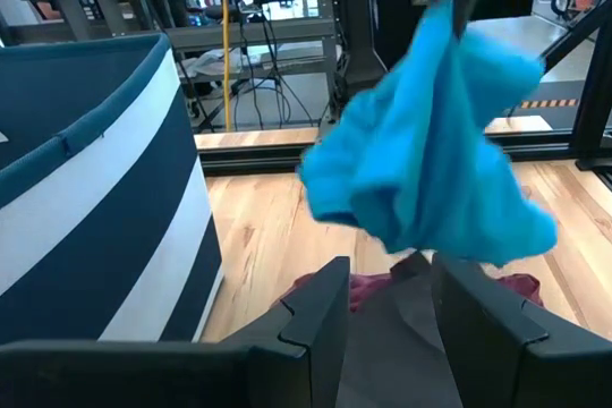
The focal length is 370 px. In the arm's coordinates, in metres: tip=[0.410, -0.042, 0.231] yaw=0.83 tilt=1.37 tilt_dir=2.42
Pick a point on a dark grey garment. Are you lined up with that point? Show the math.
Dark grey garment: at (397, 372)
Spot straight below the gripper: below the picture
Error right in the picture ≈ 0.002 m
Error up in the picture ≈ 0.071 m
Picture right, in the arm's axes = (cos(yaw), sin(yaw)) = (cos(0.83), sin(0.83)) = (0.675, 0.738)
Picture up, in the arm's axes = (-sin(yaw), cos(yaw)) = (-0.738, 0.675)
Move = error right × picture right + error up × picture up = 0.002 × (0.675, 0.738) + 0.071 × (-0.738, 0.675) = (-0.051, 0.049) m
Goal = tip + move = (0.410, -0.042) + (-0.051, 0.049) = (0.359, 0.007) m
Length of the move = √((-0.051)² + 0.049²) = 0.071 m
Lined up (within 0.02 m)? 0.071 ≥ 0.02, so no
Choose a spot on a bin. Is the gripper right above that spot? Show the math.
Bin: at (107, 248)
Spot straight below the gripper: below the picture
Error right in the picture ≈ -0.151 m
Error up in the picture ≈ 0.072 m
Picture right, in the arm's axes = (cos(yaw), sin(yaw)) = (cos(0.83), sin(0.83)) = (0.675, 0.738)
Picture up, in the arm's axes = (-sin(yaw), cos(yaw)) = (-0.738, 0.675)
Move = error right × picture right + error up × picture up = -0.151 × (0.675, 0.738) + 0.072 × (-0.738, 0.675) = (-0.155, -0.063) m
Goal = tip + move = (0.410, -0.042) + (-0.155, -0.063) = (0.255, -0.105) m
Length of the move = √((-0.155)² + (-0.063)²) = 0.167 m
Lined up (within 0.02 m)? 0.167 ≥ 0.02, so no
